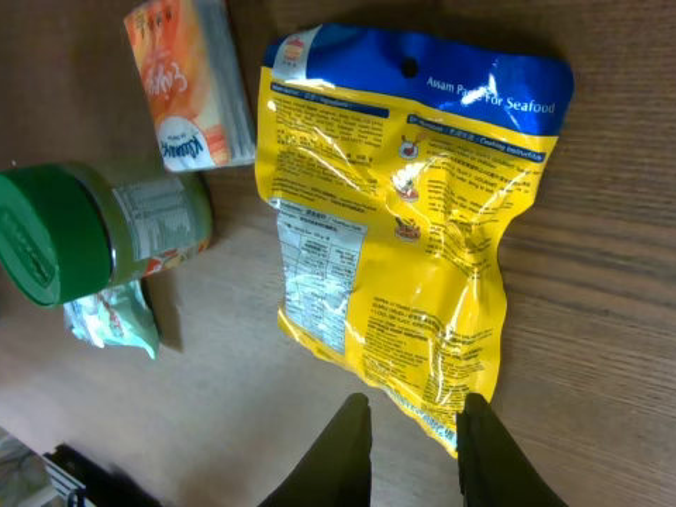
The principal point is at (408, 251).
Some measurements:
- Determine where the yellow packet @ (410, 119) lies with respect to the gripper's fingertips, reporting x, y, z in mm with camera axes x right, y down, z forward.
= [1, -84, 75]
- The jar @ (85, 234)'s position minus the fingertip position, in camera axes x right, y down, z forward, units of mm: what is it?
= [-145, -43, 109]
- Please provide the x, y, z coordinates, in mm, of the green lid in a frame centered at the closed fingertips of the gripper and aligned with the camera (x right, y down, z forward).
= [-155, -45, 98]
